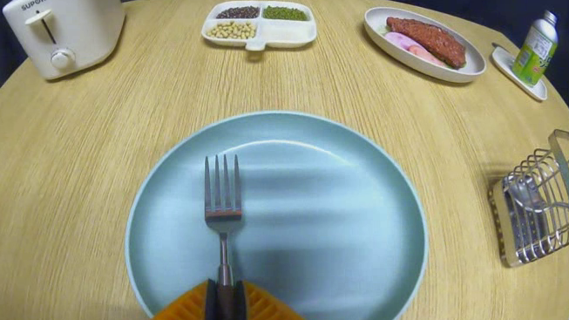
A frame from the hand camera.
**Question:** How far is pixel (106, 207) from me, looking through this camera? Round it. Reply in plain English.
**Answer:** Its depth is about 20 cm.

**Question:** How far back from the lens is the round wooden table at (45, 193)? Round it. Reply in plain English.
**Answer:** Roughly 20 cm from the viewpoint.

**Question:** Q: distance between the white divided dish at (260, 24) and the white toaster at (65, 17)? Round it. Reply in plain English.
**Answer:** I'd say 26 cm.

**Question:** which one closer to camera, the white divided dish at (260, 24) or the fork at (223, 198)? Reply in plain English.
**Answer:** Pretty sure it's the fork.

